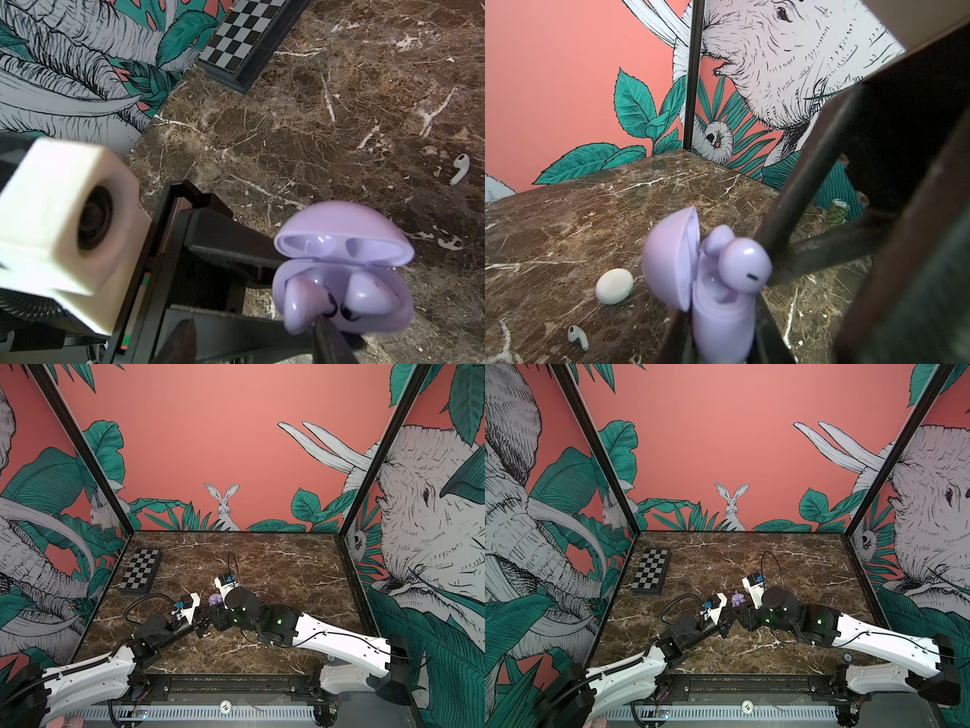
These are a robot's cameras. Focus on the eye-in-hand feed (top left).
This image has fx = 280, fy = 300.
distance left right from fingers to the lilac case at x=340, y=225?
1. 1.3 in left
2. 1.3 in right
2.
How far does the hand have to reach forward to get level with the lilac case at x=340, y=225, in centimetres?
1.9 cm
